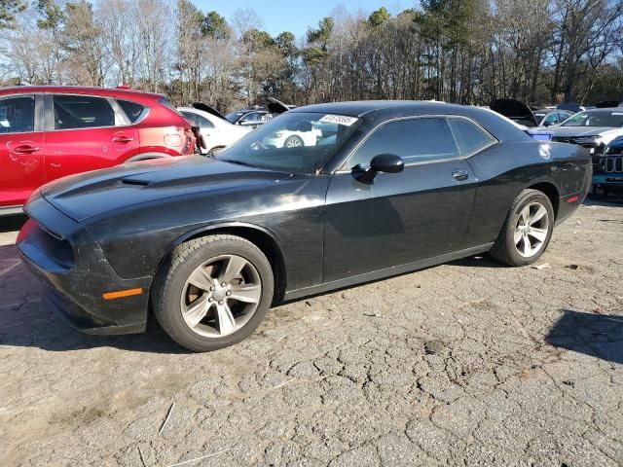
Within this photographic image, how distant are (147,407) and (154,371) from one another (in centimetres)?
35

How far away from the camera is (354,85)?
63.0 meters

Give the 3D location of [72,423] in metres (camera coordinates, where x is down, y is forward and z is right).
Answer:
(0.93, 2.34, -1.16)

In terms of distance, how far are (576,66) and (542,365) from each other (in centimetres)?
4803

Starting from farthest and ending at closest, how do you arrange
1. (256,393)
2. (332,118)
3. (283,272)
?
(332,118) → (283,272) → (256,393)

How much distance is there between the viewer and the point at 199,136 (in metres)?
6.93

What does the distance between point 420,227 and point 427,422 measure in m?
1.68

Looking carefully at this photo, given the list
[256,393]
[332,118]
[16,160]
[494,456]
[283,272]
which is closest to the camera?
[494,456]

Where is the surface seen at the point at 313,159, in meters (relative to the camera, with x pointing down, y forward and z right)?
(-0.53, 3.45, 0.02)

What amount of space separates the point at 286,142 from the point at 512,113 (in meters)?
7.04

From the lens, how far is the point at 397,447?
2.18 m

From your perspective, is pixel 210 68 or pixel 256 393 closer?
pixel 256 393

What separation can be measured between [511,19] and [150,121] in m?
44.2

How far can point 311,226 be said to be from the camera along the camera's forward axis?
317 centimetres

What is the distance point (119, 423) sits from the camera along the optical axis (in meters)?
2.34

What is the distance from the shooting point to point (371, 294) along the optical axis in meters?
3.90

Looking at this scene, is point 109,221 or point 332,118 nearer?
point 109,221

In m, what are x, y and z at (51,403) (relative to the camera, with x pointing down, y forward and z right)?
(0.88, 2.50, -1.35)

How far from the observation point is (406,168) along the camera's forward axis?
365 cm

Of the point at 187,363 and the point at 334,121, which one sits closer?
the point at 187,363

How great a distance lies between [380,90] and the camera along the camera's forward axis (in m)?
60.9

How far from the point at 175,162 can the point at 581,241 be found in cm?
454

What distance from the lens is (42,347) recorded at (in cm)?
304
